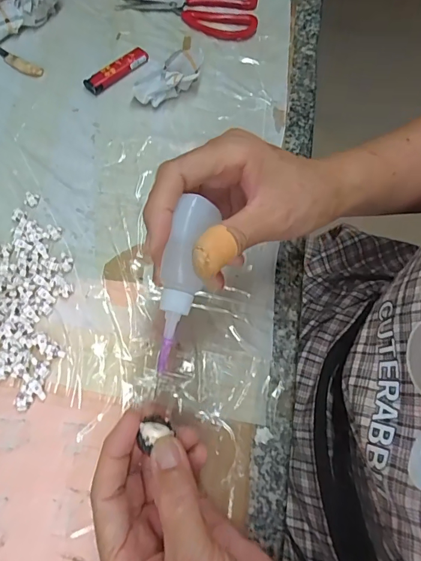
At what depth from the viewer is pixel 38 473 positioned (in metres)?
0.26

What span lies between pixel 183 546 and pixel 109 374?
0.417 feet

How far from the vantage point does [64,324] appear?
296 mm

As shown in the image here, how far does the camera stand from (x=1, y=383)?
279 millimetres

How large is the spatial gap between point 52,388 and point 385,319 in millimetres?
229

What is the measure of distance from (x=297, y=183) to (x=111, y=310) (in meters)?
0.17

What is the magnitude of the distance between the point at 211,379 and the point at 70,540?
0.13 m

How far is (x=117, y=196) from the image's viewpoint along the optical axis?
344mm

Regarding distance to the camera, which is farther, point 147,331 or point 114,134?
point 114,134

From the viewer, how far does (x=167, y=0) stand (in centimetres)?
44.5

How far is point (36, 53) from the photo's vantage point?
405 mm

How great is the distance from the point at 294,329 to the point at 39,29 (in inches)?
17.04

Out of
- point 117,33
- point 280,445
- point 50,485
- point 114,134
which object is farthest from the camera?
point 117,33

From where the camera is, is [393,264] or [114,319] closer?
[114,319]

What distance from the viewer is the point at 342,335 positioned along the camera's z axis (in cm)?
38.2

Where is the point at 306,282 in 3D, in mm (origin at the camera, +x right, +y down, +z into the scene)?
(101, 0, 424)

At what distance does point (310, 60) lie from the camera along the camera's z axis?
0.44 meters

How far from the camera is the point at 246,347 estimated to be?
0.30 meters

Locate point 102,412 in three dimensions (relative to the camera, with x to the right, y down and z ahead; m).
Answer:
(-0.075, 0.089, 0.276)

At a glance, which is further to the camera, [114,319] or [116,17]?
[116,17]

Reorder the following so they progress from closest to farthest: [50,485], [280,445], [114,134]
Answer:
[50,485] < [280,445] < [114,134]

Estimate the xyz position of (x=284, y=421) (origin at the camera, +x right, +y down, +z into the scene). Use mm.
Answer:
(52, 98, 294)

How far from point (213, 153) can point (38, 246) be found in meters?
0.19
